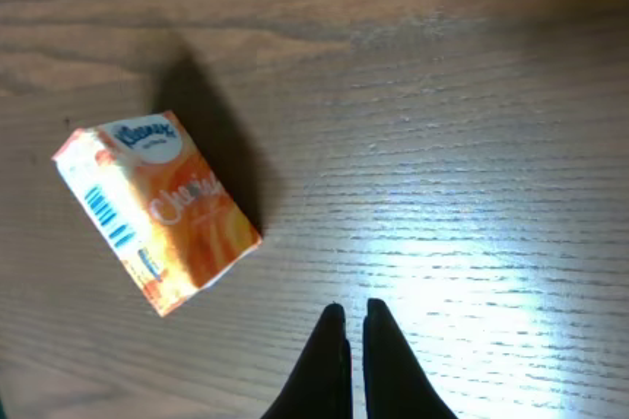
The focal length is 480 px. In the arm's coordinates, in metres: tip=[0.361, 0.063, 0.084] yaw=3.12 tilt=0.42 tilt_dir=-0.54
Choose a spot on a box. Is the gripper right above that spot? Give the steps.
Box: at (177, 229)
Spot straight below the gripper: (435, 212)
Error right in the image: about -0.088 m
Error up in the image: about -0.006 m
Image right, in the arm's axes = (cos(yaw), sin(yaw)) = (cos(3.12), sin(3.12)) = (-1.000, 0.022)
Image up, in the arm's axes = (-sin(yaw), cos(yaw)) = (-0.022, -1.000)
Move = error right * image right + error up * image up = -0.088 * (-1.000, 0.022) + (-0.006) * (-0.022, -1.000) = (0.088, 0.004) m
New position = tip + move = (0.361, 0.063) + (0.088, 0.004) = (0.449, 0.067) m
Distance to move = sqrt(0.088^2 + 0.004^2) = 0.088 m
Lined up (within 0.02 m)? 0.088 >= 0.02, so no
